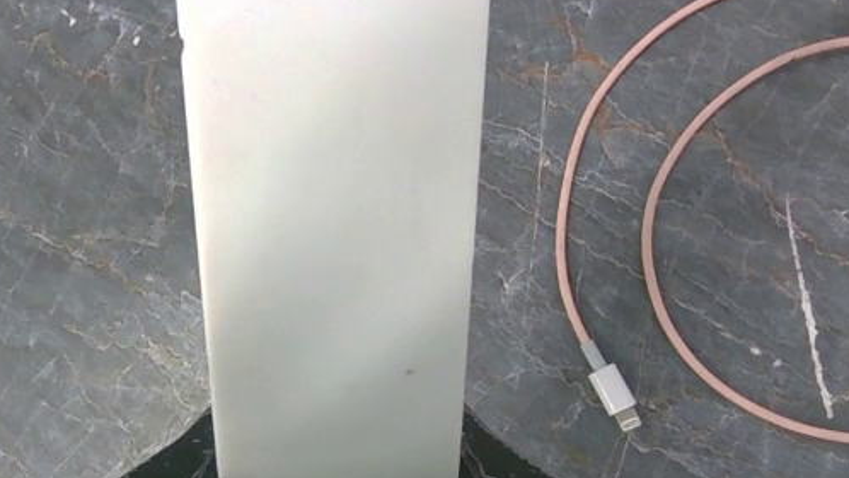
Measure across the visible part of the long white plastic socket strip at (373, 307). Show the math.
Physical size ≈ 3.0 cm
Edges: (205, 307), (467, 307)
Size in the image = 467 − 205 = 262 px
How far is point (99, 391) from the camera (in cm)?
26.8
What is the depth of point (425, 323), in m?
0.085
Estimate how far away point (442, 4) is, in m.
0.072
